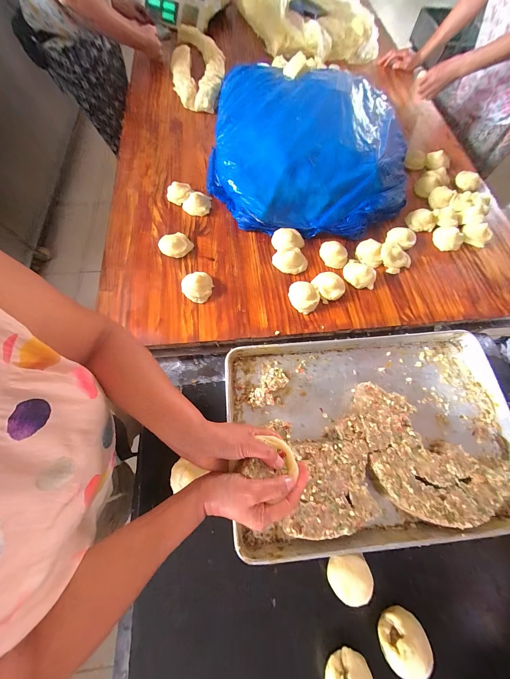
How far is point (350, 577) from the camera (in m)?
0.39
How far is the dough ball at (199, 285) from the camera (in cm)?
60.7
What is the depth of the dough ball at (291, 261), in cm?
65.0
